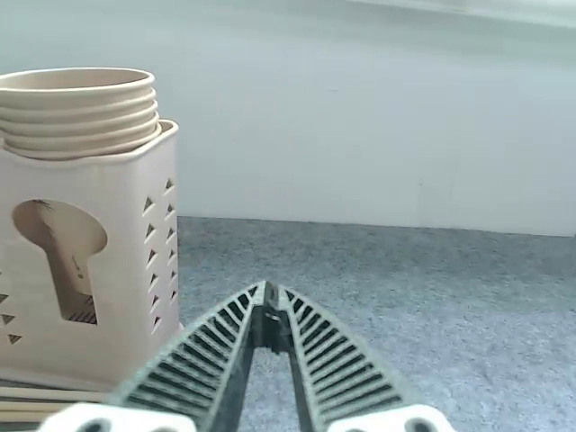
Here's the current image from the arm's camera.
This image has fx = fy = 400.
How much distance separates the camera from pixel (388, 385)? Looks like 0.086 m.
is pixel (84, 21) closer than 0.6 m to the camera Yes
What's the range from the camera to pixel (105, 121)? It's about 0.182 m away.
